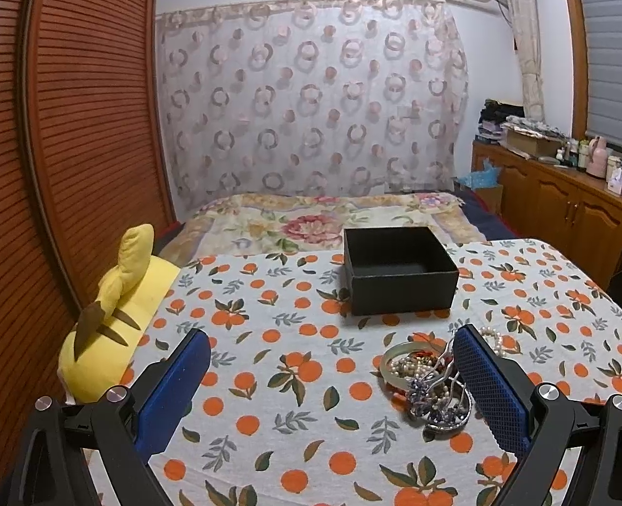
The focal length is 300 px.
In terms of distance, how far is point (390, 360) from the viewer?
0.28 m

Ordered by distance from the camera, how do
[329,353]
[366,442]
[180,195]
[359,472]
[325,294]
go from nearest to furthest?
[359,472] < [366,442] < [329,353] < [325,294] < [180,195]

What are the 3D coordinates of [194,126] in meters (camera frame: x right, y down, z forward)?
(-0.868, -0.917, 1.958)

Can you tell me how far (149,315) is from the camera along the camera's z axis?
1.770 feet

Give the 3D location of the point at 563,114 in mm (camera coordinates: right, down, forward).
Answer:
(1708, -944, 1355)

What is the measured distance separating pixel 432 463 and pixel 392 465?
0.03 meters

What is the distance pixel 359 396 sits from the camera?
0.25 metres

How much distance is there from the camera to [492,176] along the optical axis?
1.74 metres

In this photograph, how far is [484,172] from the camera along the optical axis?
1.72 metres

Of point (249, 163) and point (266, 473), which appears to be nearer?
point (266, 473)

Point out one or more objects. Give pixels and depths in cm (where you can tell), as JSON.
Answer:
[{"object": "yellow plush toy", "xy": [106, 332], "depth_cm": 44.5}, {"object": "slatted wooden wardrobe", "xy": [39, 156]}, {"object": "pale bangle", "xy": [398, 360]}]

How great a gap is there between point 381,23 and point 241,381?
7.517 feet

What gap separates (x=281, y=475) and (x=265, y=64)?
7.217 ft

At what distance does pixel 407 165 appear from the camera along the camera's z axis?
2131 millimetres

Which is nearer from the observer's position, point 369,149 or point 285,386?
point 285,386

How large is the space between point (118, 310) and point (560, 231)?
6.191 ft

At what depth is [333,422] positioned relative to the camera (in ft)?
0.76

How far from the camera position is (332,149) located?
2.09 m
